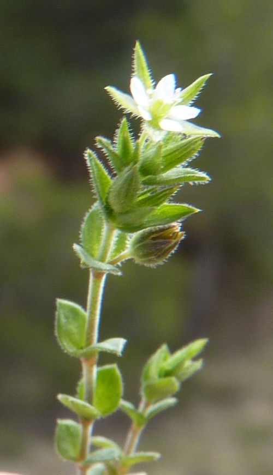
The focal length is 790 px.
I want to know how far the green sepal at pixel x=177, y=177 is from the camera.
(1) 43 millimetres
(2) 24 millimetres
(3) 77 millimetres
(1) 43 millimetres
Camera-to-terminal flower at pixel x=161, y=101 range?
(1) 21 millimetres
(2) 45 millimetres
(2) 45 millimetres
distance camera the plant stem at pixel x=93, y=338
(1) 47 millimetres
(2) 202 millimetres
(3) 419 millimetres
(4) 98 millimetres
(1) 47 millimetres
